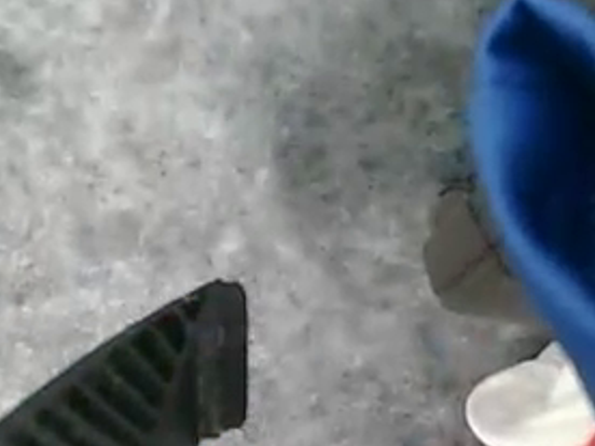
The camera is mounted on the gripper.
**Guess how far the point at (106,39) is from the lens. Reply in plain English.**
That's 12.2 cm.

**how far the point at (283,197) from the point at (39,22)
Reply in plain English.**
That's roughly 3.9 cm.

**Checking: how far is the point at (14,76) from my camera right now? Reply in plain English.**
Looks like 12.6 cm.

